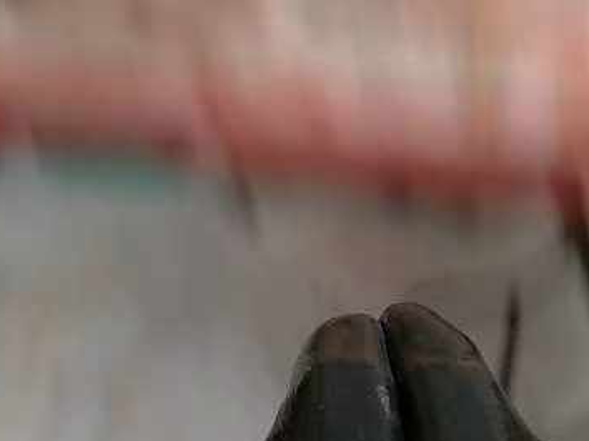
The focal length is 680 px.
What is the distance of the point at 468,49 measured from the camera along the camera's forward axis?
0.247 metres

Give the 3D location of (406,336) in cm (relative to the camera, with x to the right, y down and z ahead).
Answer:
(1.4, 1.4, 8.1)

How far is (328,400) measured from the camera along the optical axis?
66mm

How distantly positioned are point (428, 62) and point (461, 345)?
192 mm

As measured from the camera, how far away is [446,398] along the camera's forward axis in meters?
0.067

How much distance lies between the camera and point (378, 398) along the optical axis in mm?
67

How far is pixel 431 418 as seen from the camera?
0.212 feet

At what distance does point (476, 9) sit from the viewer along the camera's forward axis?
0.805 feet

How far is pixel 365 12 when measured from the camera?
25.7 cm

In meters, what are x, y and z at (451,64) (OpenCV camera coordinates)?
(0.058, -0.057, 0.251)

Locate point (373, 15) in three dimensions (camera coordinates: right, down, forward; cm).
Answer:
(2.9, -7.5, 25.5)

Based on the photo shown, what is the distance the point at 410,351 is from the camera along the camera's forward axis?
7.7cm

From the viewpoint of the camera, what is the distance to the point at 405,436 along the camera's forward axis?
0.065 m
